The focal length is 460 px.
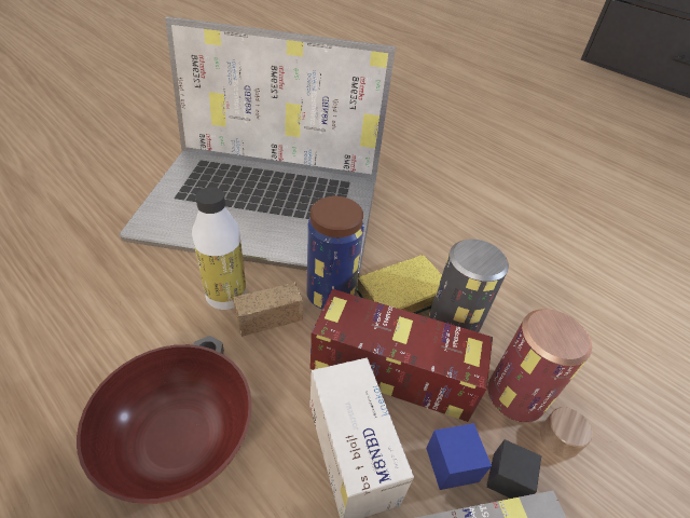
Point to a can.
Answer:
[469, 284]

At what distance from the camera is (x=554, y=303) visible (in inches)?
24.76

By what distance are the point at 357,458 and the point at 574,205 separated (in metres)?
0.624

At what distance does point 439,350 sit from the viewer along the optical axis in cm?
47.4

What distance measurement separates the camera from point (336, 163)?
0.780m

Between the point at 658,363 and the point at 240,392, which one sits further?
the point at 658,363

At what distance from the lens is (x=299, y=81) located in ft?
2.326

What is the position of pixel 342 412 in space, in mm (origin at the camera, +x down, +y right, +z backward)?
(140, -2, -414)

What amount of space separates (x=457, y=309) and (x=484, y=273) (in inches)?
2.34

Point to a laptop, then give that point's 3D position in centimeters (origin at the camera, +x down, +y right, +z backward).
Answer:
(267, 134), at (-21.0, -13.0, -76.7)

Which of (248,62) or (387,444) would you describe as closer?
(387,444)

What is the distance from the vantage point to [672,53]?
114.2cm

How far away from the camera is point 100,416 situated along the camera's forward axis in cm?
43.4

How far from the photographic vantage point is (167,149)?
82.8 centimetres

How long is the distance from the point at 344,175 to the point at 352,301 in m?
0.339

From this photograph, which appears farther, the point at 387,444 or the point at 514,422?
the point at 514,422

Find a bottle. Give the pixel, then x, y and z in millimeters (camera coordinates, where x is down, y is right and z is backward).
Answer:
(218, 249), at (-10, -141, -507)

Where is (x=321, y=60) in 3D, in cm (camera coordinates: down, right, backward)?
(-29.8, -3.5, -68.7)

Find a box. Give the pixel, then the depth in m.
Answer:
(358,440), 0.397 m

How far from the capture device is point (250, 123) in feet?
2.492

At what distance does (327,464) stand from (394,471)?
3.45 inches
